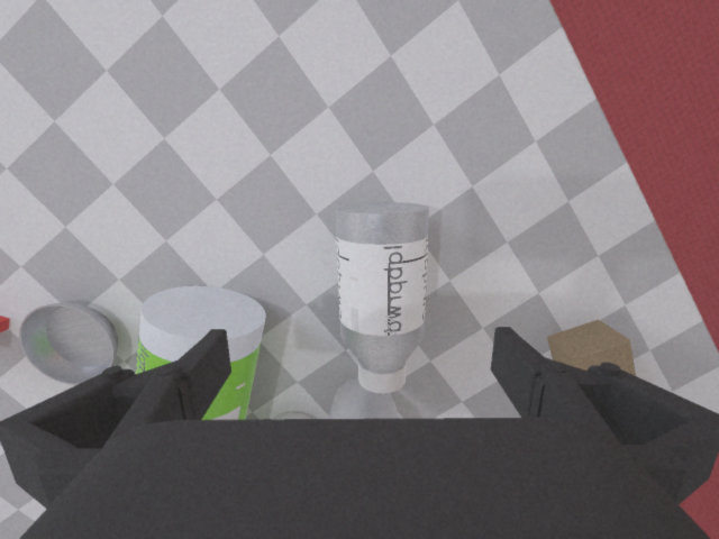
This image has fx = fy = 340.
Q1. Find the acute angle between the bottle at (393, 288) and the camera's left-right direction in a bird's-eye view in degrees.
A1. 89

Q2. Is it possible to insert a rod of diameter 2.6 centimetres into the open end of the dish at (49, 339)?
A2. yes

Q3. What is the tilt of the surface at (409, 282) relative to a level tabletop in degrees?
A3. 30

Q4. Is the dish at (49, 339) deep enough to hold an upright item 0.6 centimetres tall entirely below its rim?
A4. yes

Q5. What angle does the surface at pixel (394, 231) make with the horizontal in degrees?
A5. 10

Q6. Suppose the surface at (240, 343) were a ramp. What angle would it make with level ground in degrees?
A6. 54

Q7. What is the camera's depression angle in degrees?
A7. 73

